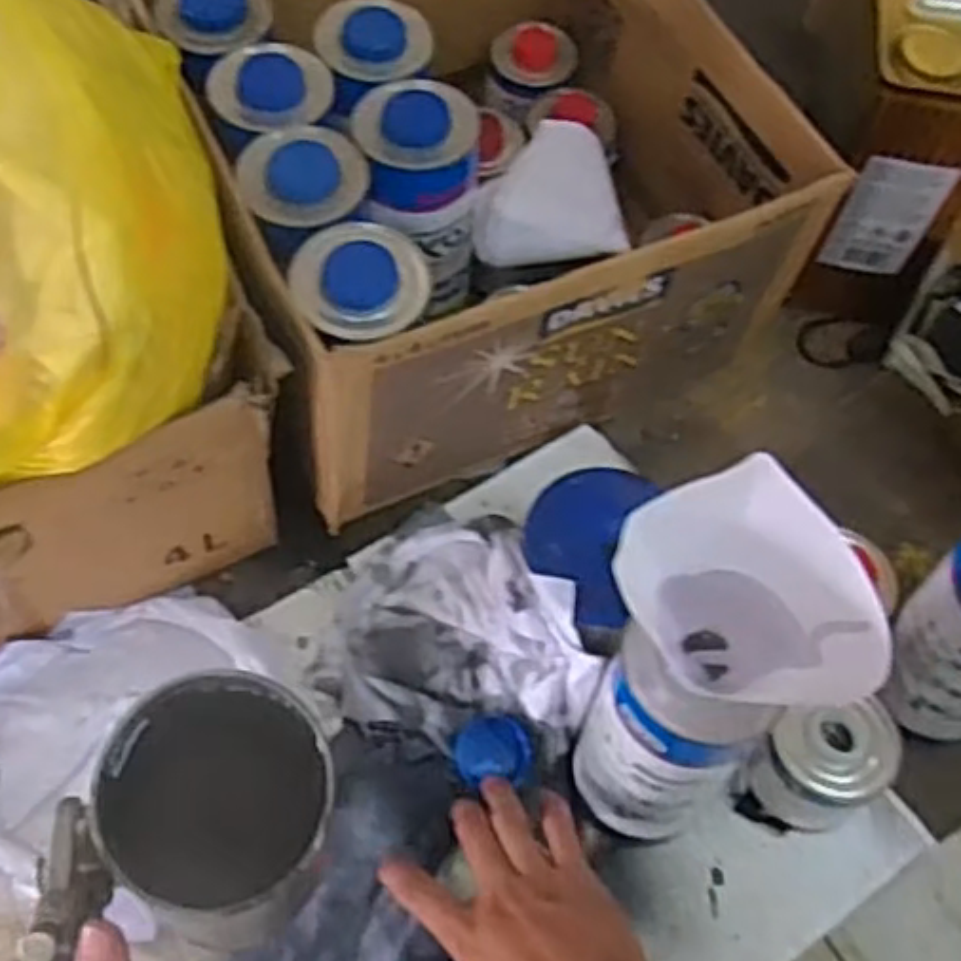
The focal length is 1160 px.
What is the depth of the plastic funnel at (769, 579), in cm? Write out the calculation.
Opposite edges: (697, 479), (829, 706)
True size: about 12.3 cm
Apparent size = sqrt((829 - 697)^2 + (706 - 479)^2) = 263 px
Distance from the camera = focal length * true size / apparent size = 1160 * 12.3 / 263 = 54.3 cm
